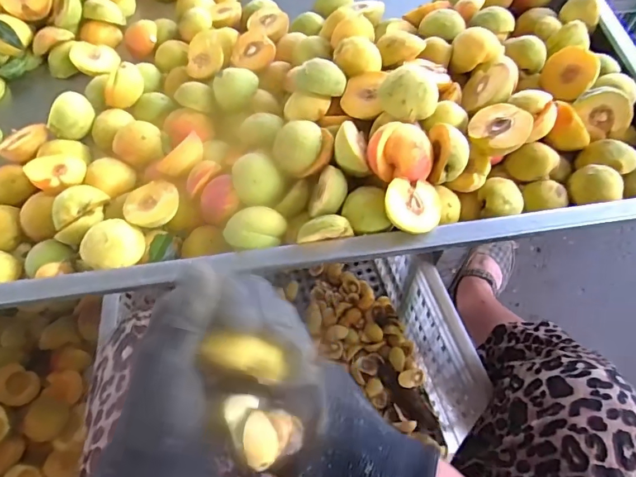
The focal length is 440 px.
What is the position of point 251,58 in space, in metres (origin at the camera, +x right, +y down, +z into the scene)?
(-0.089, -0.241, 0.593)

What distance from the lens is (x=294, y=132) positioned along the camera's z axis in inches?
19.05

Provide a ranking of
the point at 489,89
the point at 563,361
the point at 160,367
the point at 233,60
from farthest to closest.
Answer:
the point at 233,60 → the point at 489,89 → the point at 563,361 → the point at 160,367

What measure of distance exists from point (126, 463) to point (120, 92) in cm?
46.8

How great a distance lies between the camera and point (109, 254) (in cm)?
45.4

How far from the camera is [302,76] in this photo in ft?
1.686

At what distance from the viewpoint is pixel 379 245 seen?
1.484 feet

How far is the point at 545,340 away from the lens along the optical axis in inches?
21.09

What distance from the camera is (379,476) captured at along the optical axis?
0.284m

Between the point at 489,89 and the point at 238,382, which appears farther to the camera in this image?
the point at 489,89

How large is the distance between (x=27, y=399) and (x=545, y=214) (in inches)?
28.78

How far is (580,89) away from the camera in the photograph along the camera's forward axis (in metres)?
0.533

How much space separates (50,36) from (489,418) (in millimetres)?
761

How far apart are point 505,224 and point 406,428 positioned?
45.5 centimetres

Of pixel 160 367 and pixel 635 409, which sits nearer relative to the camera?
pixel 160 367

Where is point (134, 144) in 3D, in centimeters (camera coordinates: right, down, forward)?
(-22.1, -11.3, 53.6)

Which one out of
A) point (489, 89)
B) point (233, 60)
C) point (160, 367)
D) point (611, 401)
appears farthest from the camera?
point (233, 60)

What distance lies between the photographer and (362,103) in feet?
1.663

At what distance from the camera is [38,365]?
2.333 ft

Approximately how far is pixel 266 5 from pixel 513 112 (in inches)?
16.10

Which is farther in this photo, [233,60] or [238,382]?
[233,60]

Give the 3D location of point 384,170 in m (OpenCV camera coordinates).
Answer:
(0.068, -0.070, 0.457)

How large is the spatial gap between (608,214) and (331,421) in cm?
36.7
